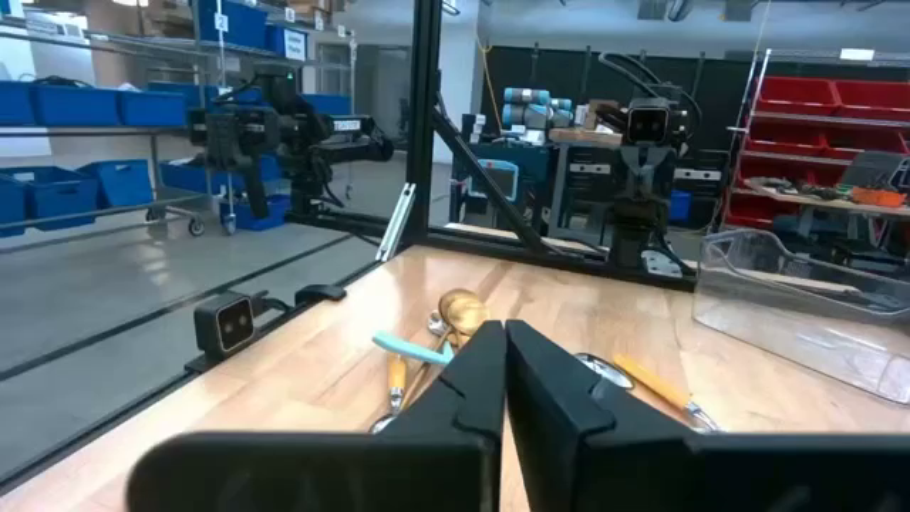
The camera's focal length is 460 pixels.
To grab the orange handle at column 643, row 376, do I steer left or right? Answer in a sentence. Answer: To grasp the orange handle at column 643, row 376, the jaws have to slide right.
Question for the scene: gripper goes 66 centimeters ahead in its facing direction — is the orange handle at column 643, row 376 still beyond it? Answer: No.
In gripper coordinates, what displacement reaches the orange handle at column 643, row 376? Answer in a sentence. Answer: You'd move 16.8 centimeters to the right, 20.9 centimeters down and 28.1 centimeters forward.
